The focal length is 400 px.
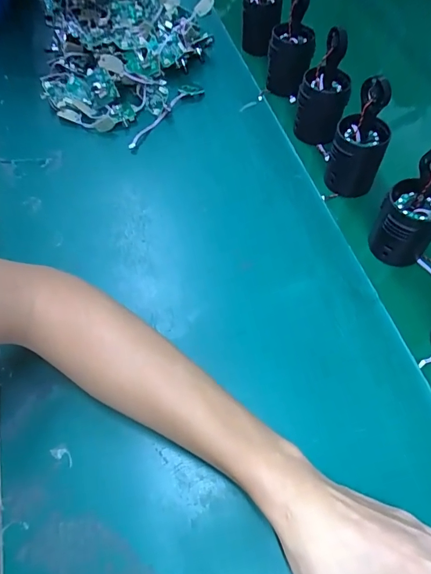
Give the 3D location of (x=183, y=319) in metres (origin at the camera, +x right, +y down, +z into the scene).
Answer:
(-0.029, 0.030, 0.366)

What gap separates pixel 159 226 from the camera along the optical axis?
42.3cm

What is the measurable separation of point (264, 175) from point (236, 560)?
0.392m

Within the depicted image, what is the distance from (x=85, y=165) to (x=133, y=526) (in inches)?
14.92

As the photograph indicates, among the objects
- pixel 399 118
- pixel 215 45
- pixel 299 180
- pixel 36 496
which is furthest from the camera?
pixel 399 118

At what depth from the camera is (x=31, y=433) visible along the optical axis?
0.311 metres

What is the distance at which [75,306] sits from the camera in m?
0.300

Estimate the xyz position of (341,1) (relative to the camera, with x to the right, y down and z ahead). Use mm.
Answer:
(322, -726, 1047)

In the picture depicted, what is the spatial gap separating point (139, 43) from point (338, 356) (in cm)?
46.7

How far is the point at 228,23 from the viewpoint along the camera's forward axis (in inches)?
34.88

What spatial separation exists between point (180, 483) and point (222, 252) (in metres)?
0.223

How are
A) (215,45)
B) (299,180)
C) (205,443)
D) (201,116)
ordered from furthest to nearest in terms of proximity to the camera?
(215,45) → (201,116) → (299,180) → (205,443)

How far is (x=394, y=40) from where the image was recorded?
1.016 meters

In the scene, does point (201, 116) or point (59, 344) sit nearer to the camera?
point (59, 344)

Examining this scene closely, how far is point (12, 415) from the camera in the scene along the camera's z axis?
318mm

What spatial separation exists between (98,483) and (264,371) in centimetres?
16.2

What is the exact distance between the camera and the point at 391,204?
37.6 cm

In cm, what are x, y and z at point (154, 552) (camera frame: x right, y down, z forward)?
(-4.2, 18.5, 26.9)

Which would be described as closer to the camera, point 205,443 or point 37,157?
point 205,443

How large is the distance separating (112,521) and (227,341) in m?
0.167

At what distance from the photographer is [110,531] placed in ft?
0.906

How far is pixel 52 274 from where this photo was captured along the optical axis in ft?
1.050
